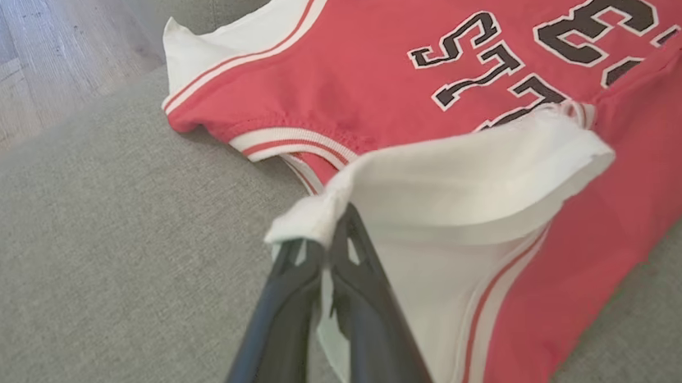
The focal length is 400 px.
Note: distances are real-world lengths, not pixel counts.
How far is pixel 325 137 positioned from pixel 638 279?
0.150 m

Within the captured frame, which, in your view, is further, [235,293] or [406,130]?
[406,130]

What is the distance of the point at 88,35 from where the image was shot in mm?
874

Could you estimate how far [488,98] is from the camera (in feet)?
0.717

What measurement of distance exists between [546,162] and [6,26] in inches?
48.98

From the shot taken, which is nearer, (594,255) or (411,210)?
(411,210)

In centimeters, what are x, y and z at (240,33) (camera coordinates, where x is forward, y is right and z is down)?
(30.0, -7.6, -12.1)

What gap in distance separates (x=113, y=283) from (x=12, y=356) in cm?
5.3

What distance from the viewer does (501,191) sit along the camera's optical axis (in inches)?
5.16

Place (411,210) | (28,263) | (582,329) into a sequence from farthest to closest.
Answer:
(28,263) > (582,329) > (411,210)

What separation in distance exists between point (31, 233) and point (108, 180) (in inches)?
1.88

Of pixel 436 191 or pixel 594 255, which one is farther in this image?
pixel 594 255

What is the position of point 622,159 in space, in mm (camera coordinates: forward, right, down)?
(185, 129, -15)

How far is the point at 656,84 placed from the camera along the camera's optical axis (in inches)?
7.86

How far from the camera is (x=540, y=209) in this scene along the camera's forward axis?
130 mm

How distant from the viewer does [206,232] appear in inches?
7.67

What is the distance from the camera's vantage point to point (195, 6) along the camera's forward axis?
42.3cm

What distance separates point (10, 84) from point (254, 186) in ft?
3.032

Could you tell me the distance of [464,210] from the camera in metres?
0.129

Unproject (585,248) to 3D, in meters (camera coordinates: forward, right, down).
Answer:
(0.168, 0.101, 0.023)

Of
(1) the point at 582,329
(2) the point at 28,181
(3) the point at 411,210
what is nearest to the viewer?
(3) the point at 411,210

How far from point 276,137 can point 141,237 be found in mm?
84

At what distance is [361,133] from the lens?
8.23 inches
